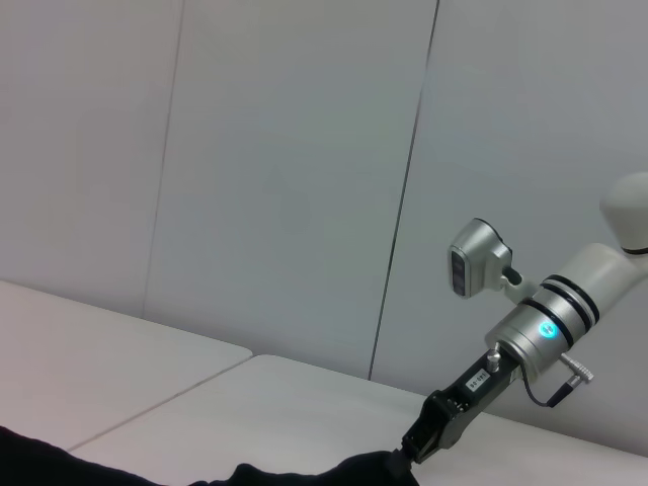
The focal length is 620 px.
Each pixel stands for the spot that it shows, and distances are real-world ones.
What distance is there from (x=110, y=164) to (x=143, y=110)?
0.100 meters

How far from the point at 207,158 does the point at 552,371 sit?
57.0 cm

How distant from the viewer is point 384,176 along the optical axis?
863mm

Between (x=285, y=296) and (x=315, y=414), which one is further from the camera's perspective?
(x=285, y=296)

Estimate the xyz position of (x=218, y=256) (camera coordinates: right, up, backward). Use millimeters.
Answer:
(-150, -15, -937)

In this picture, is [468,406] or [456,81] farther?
[456,81]

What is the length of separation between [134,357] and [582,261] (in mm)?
536

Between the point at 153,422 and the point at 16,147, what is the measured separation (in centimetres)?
61.0

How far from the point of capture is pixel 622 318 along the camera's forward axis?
0.788 meters

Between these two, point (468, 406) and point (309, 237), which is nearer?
point (468, 406)

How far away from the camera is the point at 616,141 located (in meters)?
0.784

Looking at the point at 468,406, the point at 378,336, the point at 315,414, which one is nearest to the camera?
the point at 468,406

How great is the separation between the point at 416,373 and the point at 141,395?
1.258 feet

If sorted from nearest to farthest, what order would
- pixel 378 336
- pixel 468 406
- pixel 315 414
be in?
pixel 468 406 → pixel 315 414 → pixel 378 336

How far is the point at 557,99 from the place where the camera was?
799 millimetres

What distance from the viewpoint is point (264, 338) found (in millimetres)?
928

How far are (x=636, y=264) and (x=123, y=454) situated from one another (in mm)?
489

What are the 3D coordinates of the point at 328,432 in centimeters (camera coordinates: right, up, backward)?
(1.2, -20.0, -66.3)

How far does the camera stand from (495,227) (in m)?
0.829

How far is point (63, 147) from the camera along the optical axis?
3.242ft

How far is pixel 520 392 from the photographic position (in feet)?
2.710

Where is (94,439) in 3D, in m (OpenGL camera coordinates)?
(-0.200, -0.175, -0.561)

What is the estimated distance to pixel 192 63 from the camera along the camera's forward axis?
0.924 metres
